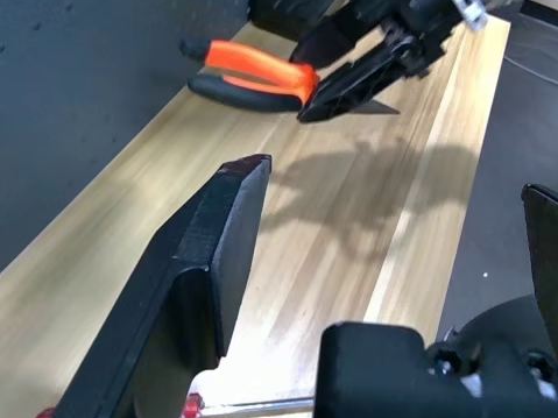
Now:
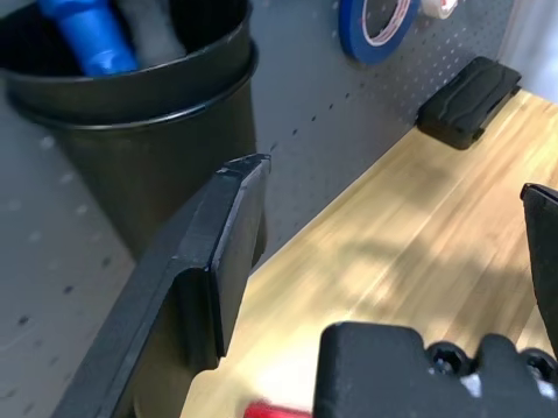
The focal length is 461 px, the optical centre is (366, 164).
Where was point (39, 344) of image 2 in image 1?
out of view
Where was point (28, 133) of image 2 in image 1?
out of view
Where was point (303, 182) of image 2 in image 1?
[86, 102]
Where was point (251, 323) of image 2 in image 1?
[44, 299]
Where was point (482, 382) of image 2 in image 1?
on the gripper
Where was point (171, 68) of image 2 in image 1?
out of view
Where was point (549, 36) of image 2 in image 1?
out of view
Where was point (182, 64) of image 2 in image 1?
out of view
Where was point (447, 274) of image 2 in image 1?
[302, 189]
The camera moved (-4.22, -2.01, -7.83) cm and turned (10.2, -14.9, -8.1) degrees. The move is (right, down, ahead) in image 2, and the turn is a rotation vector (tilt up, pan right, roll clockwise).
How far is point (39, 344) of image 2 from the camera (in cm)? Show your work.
Same point in image 1: out of view, so can't triangulate
Estimated depth ~ 27.3 cm
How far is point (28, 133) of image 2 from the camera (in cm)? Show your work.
Same point in image 1: out of view, so can't triangulate
Estimated depth ~ 21.5 cm
